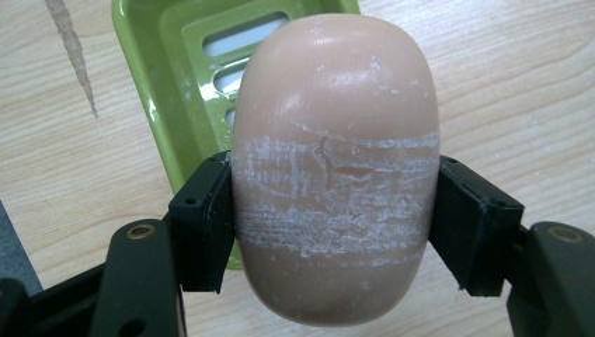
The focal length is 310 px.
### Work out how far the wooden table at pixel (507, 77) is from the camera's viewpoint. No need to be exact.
149 millimeters

